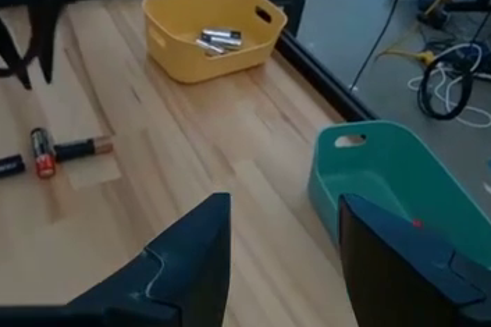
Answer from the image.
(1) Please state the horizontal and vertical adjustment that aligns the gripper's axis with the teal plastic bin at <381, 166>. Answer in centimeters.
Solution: right 12.4 cm, then down 12.2 cm
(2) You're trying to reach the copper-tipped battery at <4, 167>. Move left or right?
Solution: left
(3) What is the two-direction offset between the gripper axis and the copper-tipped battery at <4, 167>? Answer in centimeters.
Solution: left 19.5 cm, then down 9.2 cm
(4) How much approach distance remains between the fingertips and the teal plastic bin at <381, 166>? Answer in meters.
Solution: 0.296 m
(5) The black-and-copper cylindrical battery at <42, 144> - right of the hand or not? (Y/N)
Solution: N
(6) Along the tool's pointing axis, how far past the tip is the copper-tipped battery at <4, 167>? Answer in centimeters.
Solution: 22.6 cm
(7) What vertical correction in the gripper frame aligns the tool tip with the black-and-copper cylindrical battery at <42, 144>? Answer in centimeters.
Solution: down 8.3 cm
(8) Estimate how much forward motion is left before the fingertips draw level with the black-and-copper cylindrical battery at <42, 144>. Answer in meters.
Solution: 0.254 m
